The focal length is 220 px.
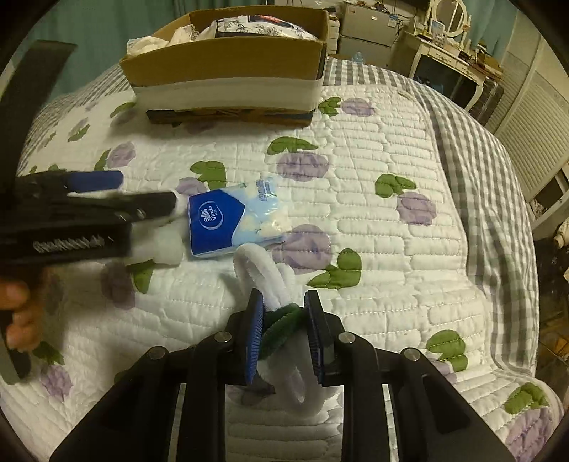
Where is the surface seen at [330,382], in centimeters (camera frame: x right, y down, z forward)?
(1.6, 5.0, 6.2)

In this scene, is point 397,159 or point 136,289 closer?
point 136,289

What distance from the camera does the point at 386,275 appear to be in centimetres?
15.6

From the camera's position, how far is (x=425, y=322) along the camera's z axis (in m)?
0.132

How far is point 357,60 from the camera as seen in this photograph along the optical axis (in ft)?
3.395

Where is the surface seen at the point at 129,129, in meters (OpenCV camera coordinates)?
(-0.208, -0.147, 0.215)

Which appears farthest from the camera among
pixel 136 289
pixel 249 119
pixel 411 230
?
pixel 249 119

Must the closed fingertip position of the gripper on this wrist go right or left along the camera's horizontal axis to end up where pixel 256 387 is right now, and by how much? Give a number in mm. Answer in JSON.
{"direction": "left", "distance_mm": 19}

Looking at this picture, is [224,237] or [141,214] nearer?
[141,214]

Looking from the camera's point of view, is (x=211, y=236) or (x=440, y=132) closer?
(x=211, y=236)

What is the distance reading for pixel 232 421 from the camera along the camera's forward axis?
106 mm

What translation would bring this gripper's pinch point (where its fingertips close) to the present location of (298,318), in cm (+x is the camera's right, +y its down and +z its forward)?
(0.6, 0.2, -3.0)

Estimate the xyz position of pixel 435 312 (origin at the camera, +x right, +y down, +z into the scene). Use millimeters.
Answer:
(119, 58, 136)

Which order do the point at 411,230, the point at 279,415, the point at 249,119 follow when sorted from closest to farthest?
the point at 279,415
the point at 411,230
the point at 249,119

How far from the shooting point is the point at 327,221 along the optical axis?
176 millimetres

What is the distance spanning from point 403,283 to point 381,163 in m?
0.123

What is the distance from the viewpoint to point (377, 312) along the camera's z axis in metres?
0.139

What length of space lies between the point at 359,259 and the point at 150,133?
0.280 metres

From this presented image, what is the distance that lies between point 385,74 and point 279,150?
265mm

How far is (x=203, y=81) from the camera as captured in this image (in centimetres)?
16.6

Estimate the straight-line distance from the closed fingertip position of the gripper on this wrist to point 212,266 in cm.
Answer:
6.5

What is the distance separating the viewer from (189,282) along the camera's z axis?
149 mm

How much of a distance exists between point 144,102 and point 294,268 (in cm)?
25.5

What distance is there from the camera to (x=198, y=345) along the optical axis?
0.222 ft

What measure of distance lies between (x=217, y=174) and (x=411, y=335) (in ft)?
0.704

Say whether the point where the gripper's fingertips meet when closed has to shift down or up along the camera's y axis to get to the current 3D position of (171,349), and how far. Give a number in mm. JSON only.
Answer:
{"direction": "down", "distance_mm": 43}

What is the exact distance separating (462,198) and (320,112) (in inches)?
7.62
